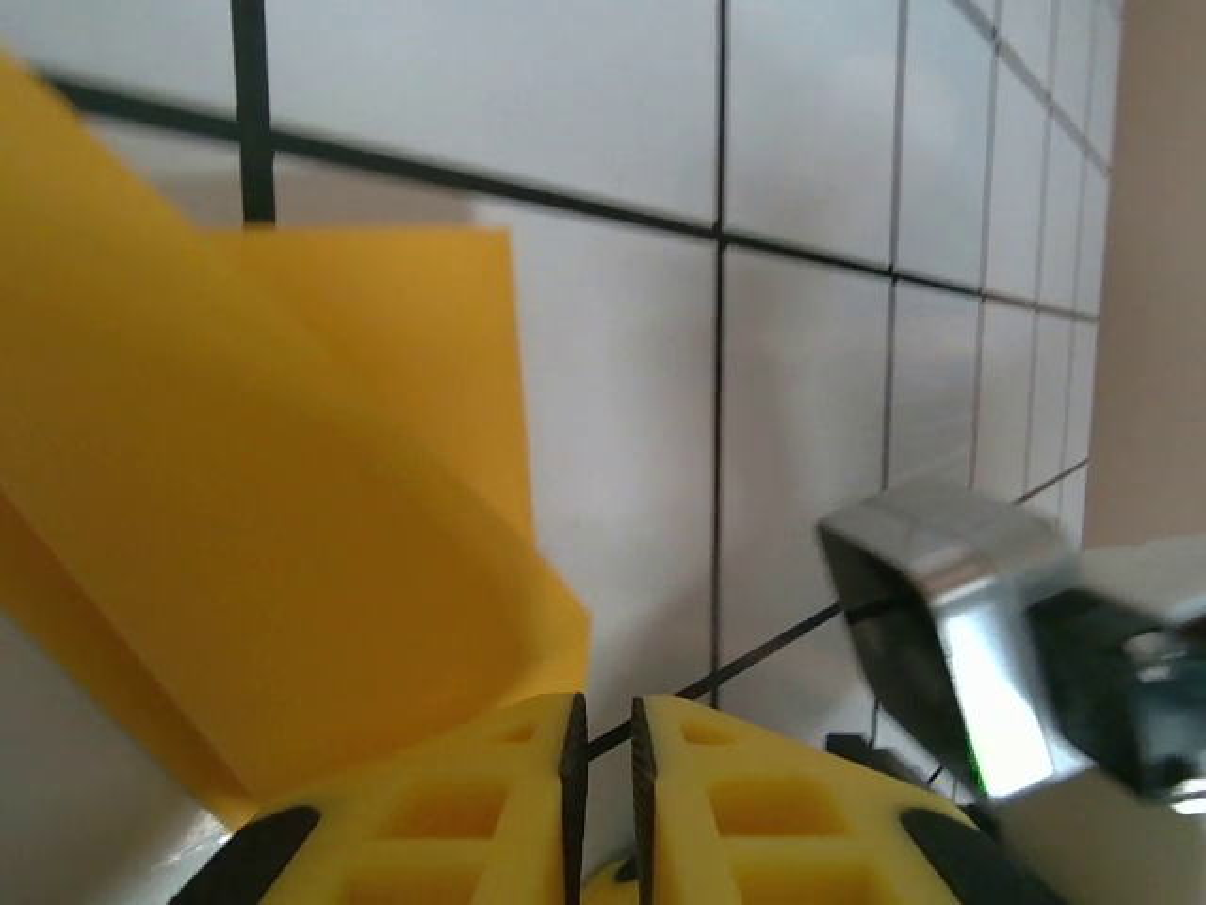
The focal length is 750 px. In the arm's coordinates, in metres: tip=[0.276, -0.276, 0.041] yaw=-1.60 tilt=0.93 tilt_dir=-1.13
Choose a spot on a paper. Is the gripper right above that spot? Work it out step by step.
Paper: at (245, 528)
Going straight down, the gripper lands at: (447, 667)
Offset right in the image: about -0.034 m
Offset up in the image: about 0.028 m
Image right, in the arm's axes = (cos(yaw), sin(yaw)) = (cos(-1.60), sin(-1.60)) = (-0.029, -1.000)
Image up, in the arm's axes = (-sin(yaw), cos(yaw)) = (1.000, -0.029)
Move = offset right * image right + offset up * image up = -0.034 * (-0.029, -1.000) + 0.028 * (1.000, -0.029) = (0.029, 0.033) m
Target = tip + move = (0.276, -0.276) + (0.029, 0.033) = (0.305, -0.243) m
Distance to move = sqrt(0.029^2 + 0.033^2) = 0.044 m
Lined up (within 0.02 m)? 0.044 >= 0.02, so no
